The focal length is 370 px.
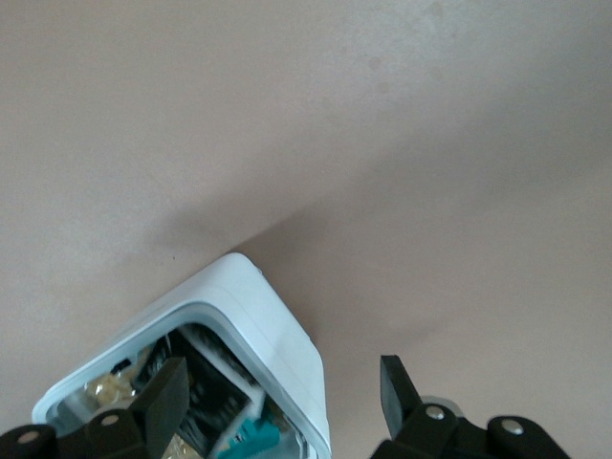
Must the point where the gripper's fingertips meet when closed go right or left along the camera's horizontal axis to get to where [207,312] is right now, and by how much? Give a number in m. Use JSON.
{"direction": "left", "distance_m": 0.046}

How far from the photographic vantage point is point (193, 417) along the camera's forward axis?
0.226 m

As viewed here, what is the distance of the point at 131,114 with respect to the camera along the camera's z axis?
0.974ft

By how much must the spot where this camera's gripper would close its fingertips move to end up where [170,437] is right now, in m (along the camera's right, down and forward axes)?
(-0.039, 0.014, -0.032)

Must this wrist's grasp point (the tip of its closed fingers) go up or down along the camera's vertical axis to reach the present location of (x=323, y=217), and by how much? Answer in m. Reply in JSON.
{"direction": "up", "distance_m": 0.071}

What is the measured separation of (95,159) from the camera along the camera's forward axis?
0.307 metres

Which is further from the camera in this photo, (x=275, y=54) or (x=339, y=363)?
(x=339, y=363)

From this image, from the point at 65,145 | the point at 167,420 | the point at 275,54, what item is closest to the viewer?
the point at 167,420

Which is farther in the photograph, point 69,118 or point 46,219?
point 46,219

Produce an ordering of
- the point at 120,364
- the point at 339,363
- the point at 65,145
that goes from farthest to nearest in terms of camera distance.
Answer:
the point at 339,363
the point at 65,145
the point at 120,364

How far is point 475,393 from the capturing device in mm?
354

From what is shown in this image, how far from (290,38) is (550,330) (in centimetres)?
33.9

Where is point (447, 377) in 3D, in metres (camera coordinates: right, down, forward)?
(0.132, 0.139, 0.351)

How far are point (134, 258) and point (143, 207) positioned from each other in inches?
1.90

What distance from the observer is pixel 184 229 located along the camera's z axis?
320 millimetres

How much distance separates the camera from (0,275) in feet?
1.105

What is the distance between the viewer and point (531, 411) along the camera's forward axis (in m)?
0.358

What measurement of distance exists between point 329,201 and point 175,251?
5.60 inches

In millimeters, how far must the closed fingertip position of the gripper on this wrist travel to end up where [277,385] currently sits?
63

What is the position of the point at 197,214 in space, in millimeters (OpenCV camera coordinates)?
(-95, -14, 317)

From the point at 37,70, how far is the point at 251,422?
312 millimetres

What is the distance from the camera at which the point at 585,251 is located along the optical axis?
0.316m

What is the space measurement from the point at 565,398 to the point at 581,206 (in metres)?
0.189

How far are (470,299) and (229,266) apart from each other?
0.701 feet

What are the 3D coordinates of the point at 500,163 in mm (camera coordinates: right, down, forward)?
(156, -55, 299)

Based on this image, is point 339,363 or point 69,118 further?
point 339,363

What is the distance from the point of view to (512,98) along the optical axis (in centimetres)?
28.6
